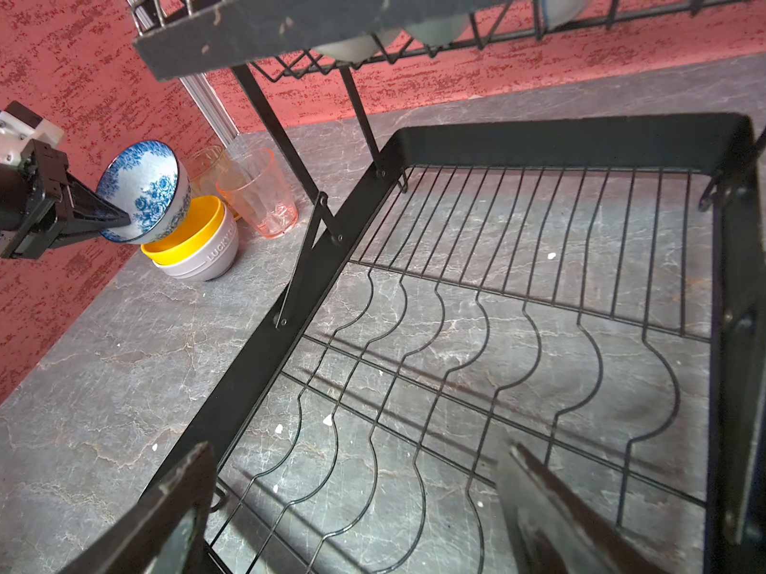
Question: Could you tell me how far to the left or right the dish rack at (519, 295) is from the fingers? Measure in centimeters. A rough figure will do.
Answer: Right 14 centimeters.

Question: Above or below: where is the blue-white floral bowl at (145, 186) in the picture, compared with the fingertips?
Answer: Above.

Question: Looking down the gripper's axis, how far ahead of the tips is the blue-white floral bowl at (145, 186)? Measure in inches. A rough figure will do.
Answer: 13 inches.

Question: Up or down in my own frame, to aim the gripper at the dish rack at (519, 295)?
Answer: Down.

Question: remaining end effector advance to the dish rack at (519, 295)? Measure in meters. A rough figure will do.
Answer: 0.17 meters.

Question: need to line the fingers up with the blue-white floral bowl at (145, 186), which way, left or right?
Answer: Left.

